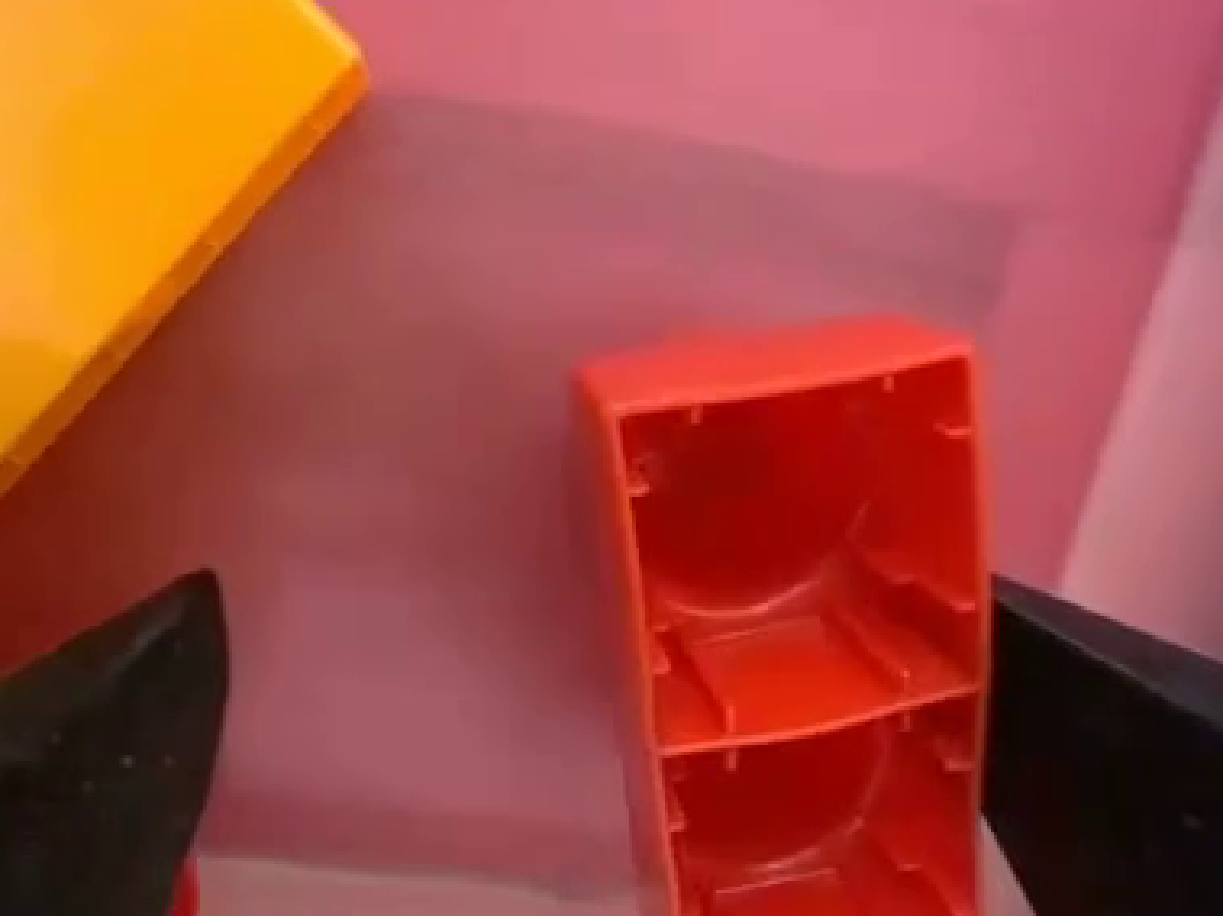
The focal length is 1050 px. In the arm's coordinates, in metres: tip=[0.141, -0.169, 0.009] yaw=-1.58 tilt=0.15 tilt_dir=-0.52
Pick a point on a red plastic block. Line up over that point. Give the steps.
Red plastic block: at (785, 440)
Going straight down, the gripper lands at: (606, 631)
Error right in the picture ≈ 0.018 m
Error up in the picture ≈ 0.020 m
Picture right, in the arm's axes = (cos(yaw), sin(yaw)) = (cos(-1.58), sin(-1.58)) = (-0.009, -1.000)
Picture up, in the arm's axes = (-sin(yaw), cos(yaw)) = (1.000, -0.009)
Move = error right · picture right + error up · picture up = 0.018 · (-0.009, -1.000) + 0.020 · (1.000, -0.009) = (0.020, -0.018) m
New position = tip + move = (0.141, -0.169) + (0.020, -0.018) = (0.161, -0.187) m
Distance to move = √(0.020² + (-0.018)²) = 0.027 m
Lined up to begin with (within 0.02 m)? 0.027 ≥ 0.02, so no
